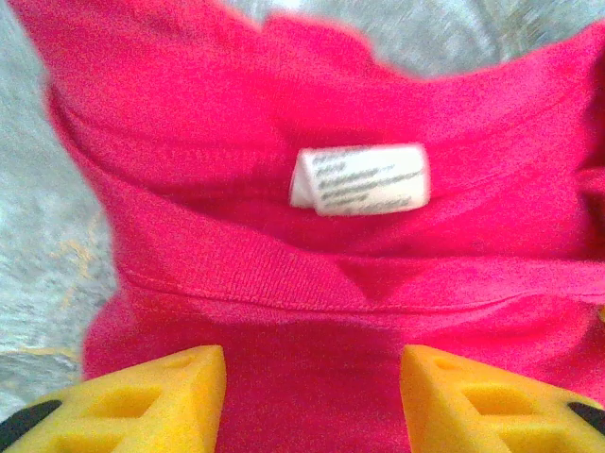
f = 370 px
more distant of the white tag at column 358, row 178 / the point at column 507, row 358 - The point at column 507, row 358.
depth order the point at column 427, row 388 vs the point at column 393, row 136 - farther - The point at column 393, row 136.
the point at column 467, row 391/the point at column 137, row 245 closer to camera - The point at column 467, row 391.
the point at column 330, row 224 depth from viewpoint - 0.127 m.
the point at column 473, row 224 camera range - 0.138 m.
